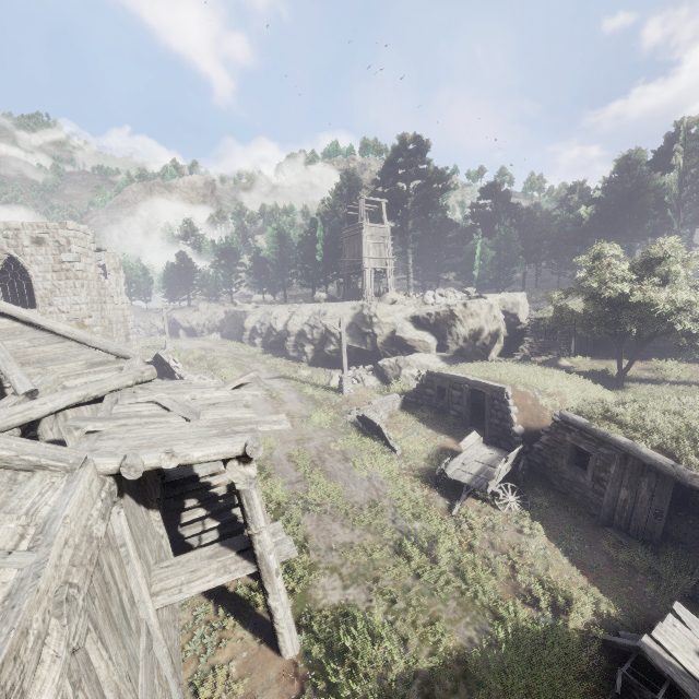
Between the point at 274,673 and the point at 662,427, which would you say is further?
the point at 662,427

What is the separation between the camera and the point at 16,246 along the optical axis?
677 inches

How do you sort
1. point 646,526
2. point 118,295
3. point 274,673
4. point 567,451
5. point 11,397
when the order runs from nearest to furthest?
point 274,673
point 11,397
point 646,526
point 567,451
point 118,295

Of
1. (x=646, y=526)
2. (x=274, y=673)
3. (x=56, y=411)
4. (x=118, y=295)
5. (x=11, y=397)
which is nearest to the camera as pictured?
(x=274, y=673)

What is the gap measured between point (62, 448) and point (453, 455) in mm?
13179

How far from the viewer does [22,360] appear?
38.3ft

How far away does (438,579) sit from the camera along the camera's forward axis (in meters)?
8.91

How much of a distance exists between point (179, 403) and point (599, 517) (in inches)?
494

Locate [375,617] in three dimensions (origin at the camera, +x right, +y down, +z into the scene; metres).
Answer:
(0.57, 5.94, 7.75)

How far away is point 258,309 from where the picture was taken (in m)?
39.5

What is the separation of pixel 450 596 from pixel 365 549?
2470 mm

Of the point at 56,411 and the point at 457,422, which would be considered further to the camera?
the point at 457,422

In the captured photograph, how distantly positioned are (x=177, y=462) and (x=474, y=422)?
47.7 ft

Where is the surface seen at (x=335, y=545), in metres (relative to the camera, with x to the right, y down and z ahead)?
(-0.39, 5.61, 10.01)

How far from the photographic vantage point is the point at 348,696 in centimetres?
662

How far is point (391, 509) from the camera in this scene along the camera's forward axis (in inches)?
448

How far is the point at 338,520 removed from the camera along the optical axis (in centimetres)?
1100

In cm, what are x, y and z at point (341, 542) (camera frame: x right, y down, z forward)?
(-24, 558, 1012)

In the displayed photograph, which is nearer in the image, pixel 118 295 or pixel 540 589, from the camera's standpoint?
pixel 540 589

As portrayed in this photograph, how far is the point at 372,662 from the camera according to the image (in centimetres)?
673

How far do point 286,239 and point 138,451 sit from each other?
46.1m

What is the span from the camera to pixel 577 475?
37.9ft

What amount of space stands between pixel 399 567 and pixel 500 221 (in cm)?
3667
